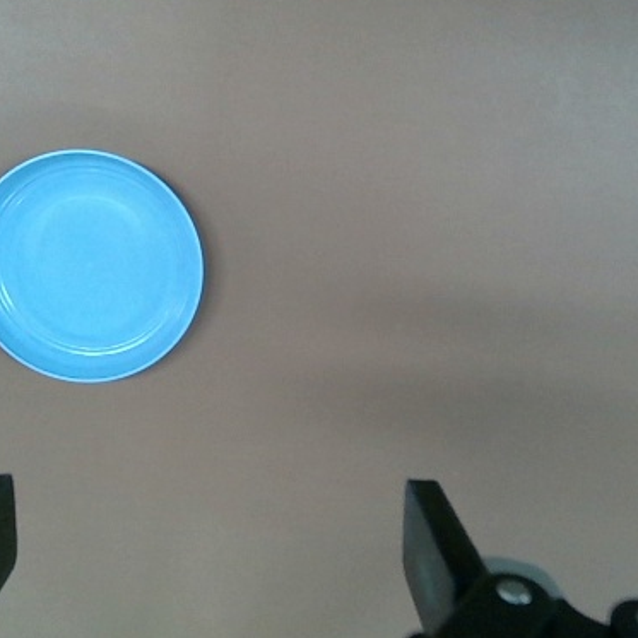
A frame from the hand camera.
Input: Relative to the gripper, is the blue plate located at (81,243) on the left?
Output: Yep
Input: Can you tell how far the blue plate is from the camera, in cm?
Output: 56.4
